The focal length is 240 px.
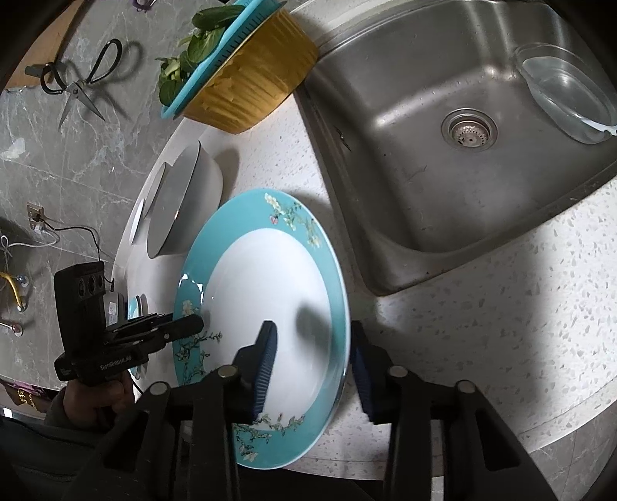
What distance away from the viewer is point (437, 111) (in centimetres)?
35.1

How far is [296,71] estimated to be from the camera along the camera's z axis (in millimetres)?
222

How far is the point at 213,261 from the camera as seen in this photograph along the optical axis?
217mm

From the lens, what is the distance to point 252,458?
0.12m

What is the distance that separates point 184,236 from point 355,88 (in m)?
0.40

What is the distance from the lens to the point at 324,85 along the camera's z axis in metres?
0.31

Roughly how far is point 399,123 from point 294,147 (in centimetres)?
32.6

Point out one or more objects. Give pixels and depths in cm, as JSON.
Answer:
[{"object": "yellow basket", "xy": [246, 84], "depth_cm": 21.1}, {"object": "steel sink", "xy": [424, 154], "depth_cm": 36.4}]

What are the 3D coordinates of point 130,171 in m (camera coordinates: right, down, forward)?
(-0.512, -0.270, 0.492)

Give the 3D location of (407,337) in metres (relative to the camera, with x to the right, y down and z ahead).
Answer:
(0.053, 0.039, 0.114)

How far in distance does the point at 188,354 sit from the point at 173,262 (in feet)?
0.71

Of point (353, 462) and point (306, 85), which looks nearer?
point (353, 462)

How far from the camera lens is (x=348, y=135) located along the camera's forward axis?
32.4 cm

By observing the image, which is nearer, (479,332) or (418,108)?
(479,332)

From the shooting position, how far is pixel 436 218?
33.6 centimetres

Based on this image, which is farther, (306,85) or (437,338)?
(306,85)

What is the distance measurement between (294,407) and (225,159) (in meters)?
0.33

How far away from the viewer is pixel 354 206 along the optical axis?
0.598 ft
